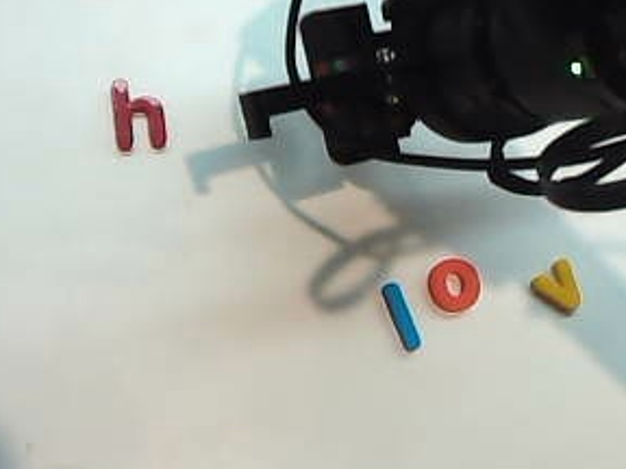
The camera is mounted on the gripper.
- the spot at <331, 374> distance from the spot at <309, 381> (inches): 0.4
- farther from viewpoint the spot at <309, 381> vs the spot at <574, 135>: spot at <309, 381>
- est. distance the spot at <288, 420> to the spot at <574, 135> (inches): 7.7
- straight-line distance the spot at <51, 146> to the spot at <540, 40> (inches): 9.7
